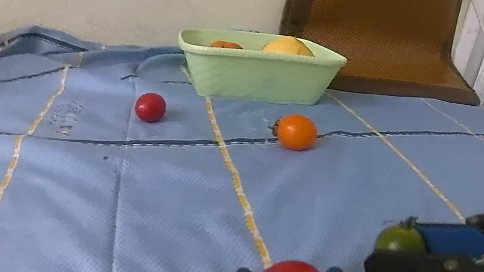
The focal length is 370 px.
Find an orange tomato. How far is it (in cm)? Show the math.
Location: (296, 131)
Endpoints: (274, 132), (316, 132)
Size in pixels = 316 − 274 = 42 px
Physical size ≈ 3.2 cm
Distance = focal length × physical size / size in pixels = 370 × 3.2 / 42 = 28.2 cm
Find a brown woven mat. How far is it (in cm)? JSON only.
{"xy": [374, 8], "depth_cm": 54.0}
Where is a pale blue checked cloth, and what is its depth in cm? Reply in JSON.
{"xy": [60, 222], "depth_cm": 16.9}
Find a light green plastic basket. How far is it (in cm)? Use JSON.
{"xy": [255, 80], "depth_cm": 34.2}
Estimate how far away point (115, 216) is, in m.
0.183
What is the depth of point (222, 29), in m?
0.492
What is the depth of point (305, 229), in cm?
20.7
